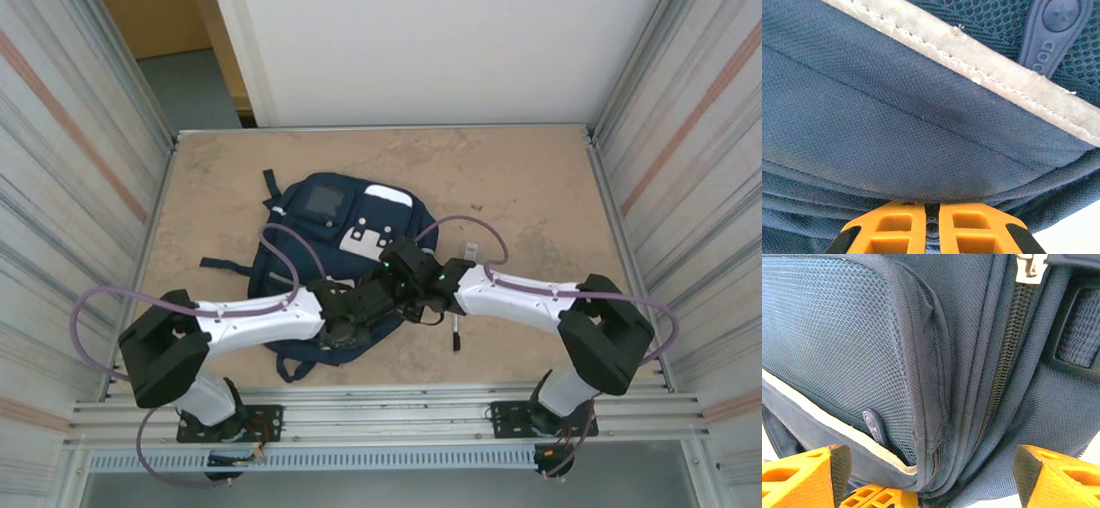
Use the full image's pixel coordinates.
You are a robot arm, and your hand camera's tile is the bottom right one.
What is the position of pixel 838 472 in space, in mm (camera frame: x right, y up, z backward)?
(-37, -38, -84)

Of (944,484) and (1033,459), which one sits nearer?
(1033,459)

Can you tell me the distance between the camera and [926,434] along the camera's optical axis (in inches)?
3.82

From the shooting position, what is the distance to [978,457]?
4.69 inches

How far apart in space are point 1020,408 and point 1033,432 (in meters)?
0.013

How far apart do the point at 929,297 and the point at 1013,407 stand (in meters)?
0.064

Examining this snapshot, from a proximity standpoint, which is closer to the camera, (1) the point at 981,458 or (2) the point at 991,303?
(2) the point at 991,303

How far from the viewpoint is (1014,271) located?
7.4 centimetres

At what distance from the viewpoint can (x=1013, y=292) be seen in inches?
3.04

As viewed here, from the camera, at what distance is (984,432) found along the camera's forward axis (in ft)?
0.363

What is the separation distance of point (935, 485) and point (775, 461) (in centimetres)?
8.6

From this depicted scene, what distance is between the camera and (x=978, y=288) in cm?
7.8

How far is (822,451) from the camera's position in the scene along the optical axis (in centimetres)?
8.3

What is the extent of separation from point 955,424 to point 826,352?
74mm

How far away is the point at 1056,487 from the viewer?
6.4 centimetres

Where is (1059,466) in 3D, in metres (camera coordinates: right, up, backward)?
(0.044, -0.030, -0.070)
